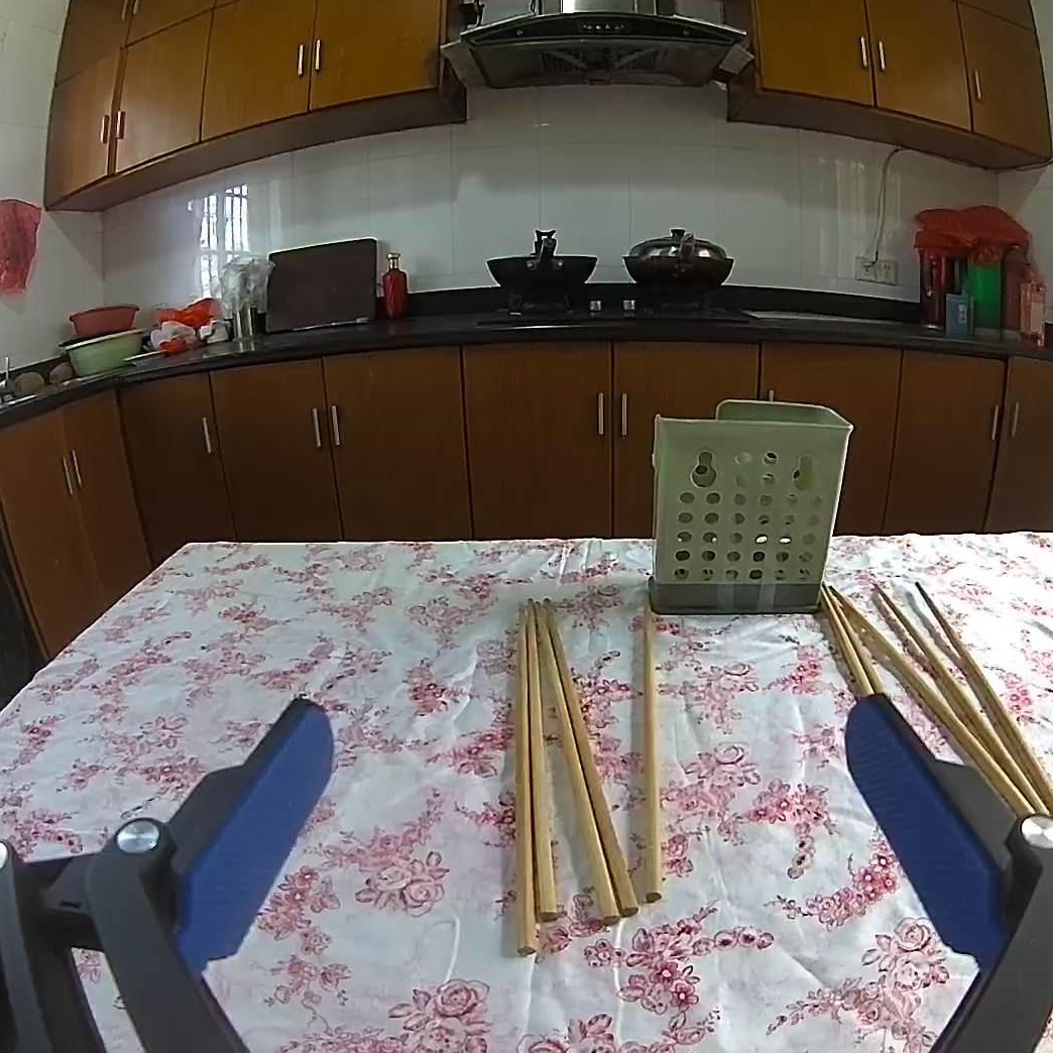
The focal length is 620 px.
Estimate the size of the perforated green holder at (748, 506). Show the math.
Real size ≈ 15.7 cm
Edge pixels: (747, 614), (753, 401)
Size in pixels = √((753 - 747)² + (614 - 401)²) = 213 px
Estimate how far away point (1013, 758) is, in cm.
27.1
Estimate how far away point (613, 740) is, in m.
0.318
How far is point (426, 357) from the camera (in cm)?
148.3
